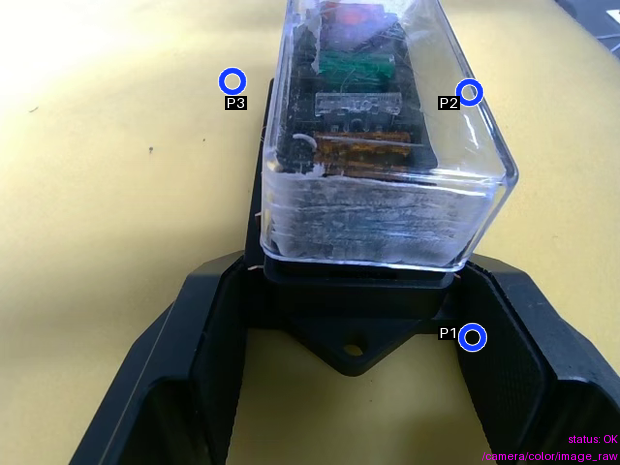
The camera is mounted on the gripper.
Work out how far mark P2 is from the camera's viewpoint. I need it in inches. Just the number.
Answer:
3.3
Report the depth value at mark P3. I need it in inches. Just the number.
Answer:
6.3
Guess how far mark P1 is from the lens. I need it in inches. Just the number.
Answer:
3.1
